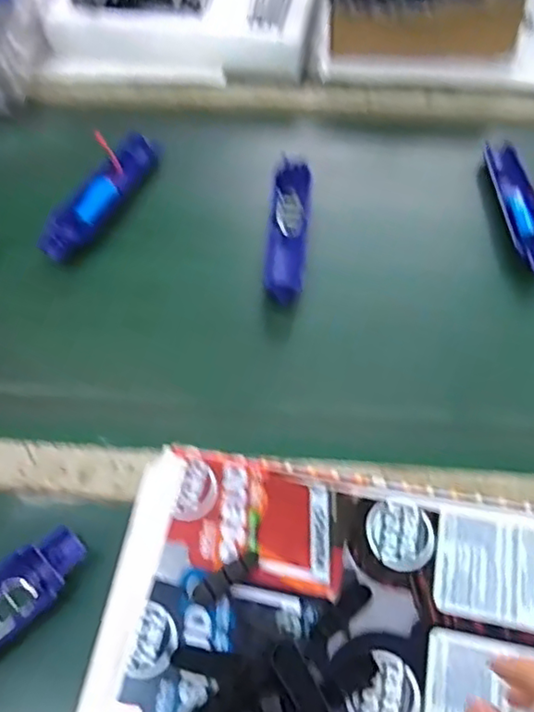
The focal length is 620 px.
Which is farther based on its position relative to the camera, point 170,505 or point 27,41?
point 27,41

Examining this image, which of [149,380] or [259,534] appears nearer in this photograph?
[259,534]

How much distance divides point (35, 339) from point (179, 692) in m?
0.286

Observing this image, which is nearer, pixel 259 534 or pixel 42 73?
pixel 259 534

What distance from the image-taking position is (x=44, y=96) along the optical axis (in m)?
0.686

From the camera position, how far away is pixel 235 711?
0.329 metres

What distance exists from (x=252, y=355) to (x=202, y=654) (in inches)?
11.61

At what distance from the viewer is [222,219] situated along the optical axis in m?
0.626

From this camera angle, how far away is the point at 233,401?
591mm

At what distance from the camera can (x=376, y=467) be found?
17.53 inches

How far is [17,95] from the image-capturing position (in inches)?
26.43

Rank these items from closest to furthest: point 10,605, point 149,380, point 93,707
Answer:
point 93,707 → point 10,605 → point 149,380

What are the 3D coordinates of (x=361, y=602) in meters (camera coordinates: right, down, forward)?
(0.057, 0.149, 0.372)

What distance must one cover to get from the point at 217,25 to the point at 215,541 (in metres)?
0.596

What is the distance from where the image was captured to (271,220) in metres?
0.572

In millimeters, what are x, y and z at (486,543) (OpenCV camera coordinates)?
(142, 121, 399)

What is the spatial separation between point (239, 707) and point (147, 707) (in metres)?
0.061

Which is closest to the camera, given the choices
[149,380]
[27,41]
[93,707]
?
[93,707]

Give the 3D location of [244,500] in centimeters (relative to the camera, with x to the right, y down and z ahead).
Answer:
(-1.5, 9.6, 41.4)

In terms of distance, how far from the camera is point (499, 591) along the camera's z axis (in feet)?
1.259

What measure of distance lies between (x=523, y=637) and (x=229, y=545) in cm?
18.8

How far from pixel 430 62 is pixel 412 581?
1.759ft

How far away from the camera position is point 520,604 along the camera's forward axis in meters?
0.380
